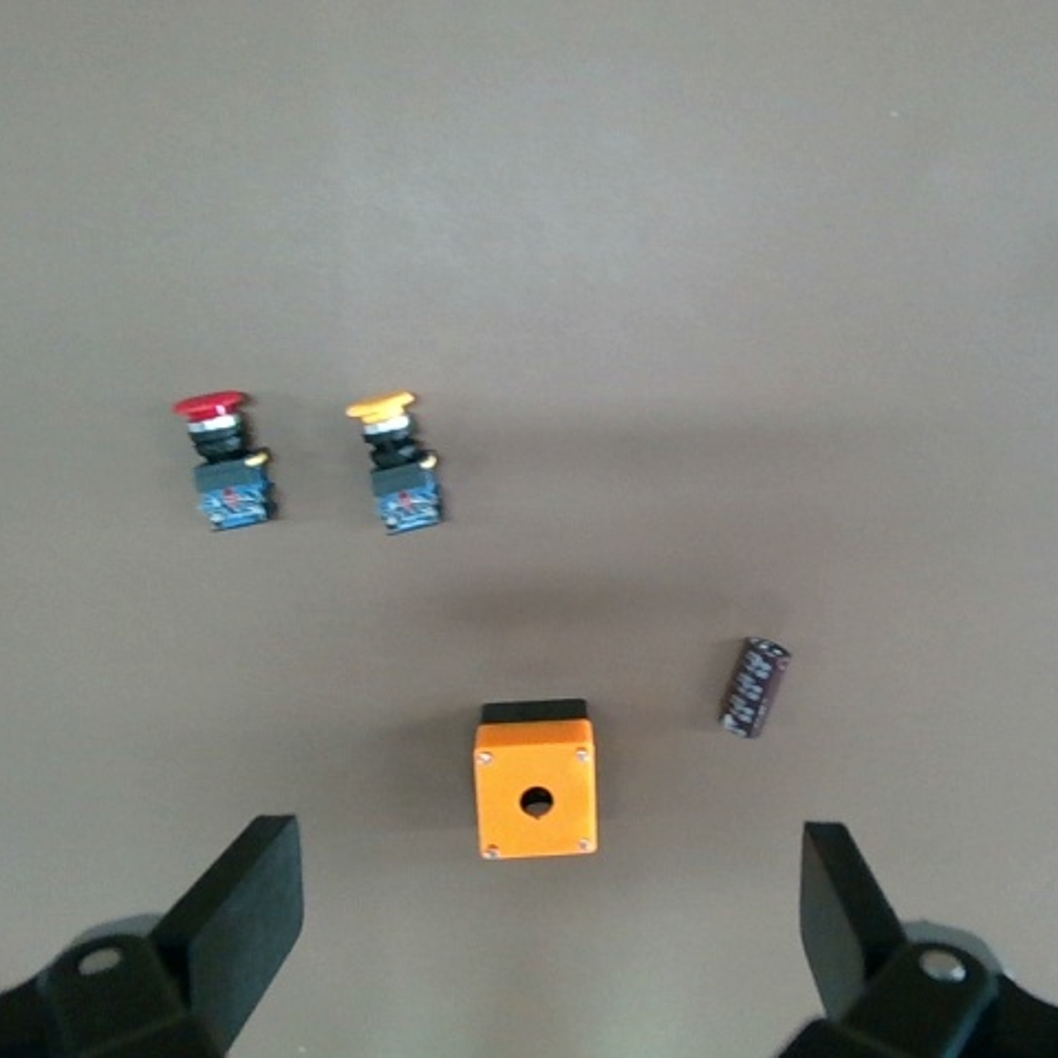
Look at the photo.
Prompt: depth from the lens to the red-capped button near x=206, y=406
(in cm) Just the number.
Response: 48.3

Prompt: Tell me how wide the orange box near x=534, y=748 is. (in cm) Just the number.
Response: 7.1

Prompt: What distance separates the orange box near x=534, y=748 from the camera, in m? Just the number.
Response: 0.519

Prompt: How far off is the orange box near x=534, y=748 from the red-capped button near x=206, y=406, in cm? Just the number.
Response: 27.6

